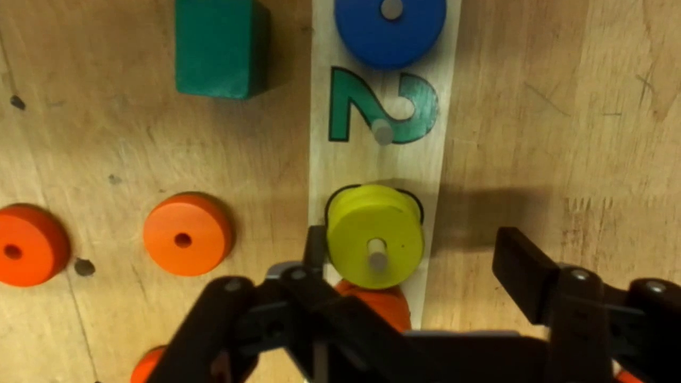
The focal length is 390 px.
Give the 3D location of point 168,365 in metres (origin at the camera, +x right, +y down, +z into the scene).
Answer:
(-0.037, 0.036, 0.083)

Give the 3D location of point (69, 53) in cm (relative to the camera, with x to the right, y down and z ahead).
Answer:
(-10.7, -5.5, 15.3)

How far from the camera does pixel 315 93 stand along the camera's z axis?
0.157 meters

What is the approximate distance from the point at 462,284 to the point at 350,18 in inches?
5.10

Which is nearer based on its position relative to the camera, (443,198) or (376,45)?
(376,45)

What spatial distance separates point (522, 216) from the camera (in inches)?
6.92

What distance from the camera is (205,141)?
6.48 inches

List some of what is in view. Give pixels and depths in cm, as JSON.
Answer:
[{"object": "yellow discs", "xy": [350, 239], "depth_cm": 14.7}, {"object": "blue disc", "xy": [367, 40], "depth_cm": 13.2}, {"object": "peg", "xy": [378, 260], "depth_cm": 14.4}, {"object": "green cube", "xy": [212, 47], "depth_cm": 12.1}, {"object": "board", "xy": [345, 165], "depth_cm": 16.7}]

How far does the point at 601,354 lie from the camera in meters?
0.080

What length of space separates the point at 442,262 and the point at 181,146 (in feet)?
0.420

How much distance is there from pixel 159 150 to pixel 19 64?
6.0cm

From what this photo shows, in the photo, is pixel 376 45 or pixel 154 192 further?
pixel 154 192

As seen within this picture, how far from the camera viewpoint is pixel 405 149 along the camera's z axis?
165 mm

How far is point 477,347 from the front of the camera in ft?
0.299

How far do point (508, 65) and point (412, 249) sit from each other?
8.2cm

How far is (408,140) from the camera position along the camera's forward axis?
0.536 feet

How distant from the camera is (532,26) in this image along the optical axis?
0.150 meters

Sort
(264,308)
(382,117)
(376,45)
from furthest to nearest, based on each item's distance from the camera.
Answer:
(382,117) → (376,45) → (264,308)
